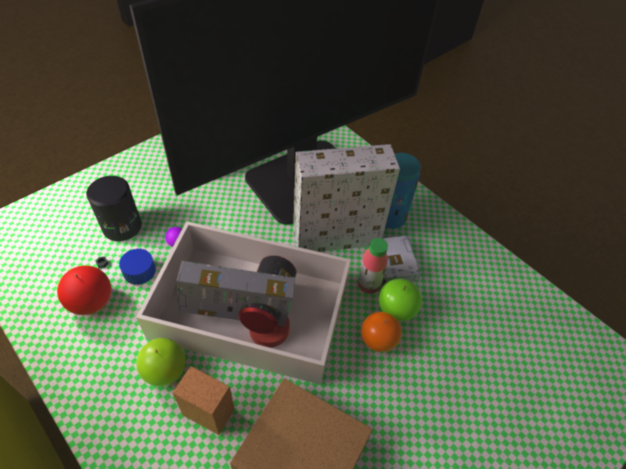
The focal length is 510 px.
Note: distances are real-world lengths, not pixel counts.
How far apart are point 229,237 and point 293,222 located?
0.455ft

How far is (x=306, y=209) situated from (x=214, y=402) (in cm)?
34.6

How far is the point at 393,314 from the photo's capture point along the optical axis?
2.831 ft

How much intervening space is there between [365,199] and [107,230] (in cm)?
47.5

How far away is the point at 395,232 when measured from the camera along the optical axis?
40.21 inches

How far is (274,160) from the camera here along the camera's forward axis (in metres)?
1.114

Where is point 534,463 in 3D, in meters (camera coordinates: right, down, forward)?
(0.330, 0.341, 0.766)

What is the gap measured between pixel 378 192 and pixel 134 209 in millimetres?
447

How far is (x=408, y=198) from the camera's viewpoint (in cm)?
95.7

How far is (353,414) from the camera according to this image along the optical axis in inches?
31.35

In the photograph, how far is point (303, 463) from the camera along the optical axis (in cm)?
70.4

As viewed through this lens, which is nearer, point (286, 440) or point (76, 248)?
point (286, 440)

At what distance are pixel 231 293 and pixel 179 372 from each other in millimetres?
144

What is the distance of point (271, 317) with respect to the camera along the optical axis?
80.0cm

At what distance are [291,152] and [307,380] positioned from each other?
447 mm

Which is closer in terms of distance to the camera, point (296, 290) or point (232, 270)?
point (232, 270)

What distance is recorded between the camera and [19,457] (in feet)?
3.315

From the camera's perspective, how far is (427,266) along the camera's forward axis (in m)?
0.975

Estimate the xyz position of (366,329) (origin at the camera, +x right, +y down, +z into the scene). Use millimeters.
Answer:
(87, 154, 834)

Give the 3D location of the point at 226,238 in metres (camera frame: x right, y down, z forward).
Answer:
(-0.154, 0.006, 0.916)

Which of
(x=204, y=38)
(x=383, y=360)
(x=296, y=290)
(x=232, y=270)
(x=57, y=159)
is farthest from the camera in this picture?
(x=57, y=159)

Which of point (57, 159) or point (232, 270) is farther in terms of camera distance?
point (57, 159)

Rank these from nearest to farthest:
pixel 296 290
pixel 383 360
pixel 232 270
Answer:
pixel 232 270 < pixel 383 360 < pixel 296 290
